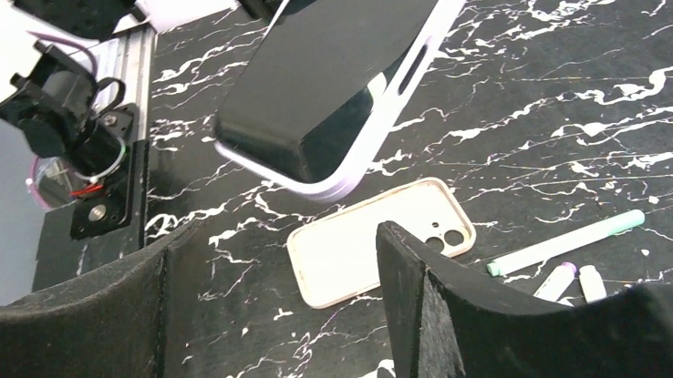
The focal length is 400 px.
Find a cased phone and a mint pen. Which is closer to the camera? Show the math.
Cased phone: pixel (334, 59), depth ~ 14.1 cm
Mint pen: pixel (563, 241), depth ~ 30.3 cm
Compare the depths: 14.1 < 30.3
Closer: cased phone
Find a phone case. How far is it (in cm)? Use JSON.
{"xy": [367, 146], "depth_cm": 12.2}
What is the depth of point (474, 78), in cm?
42.5
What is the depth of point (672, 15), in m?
0.41
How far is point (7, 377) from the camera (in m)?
0.06
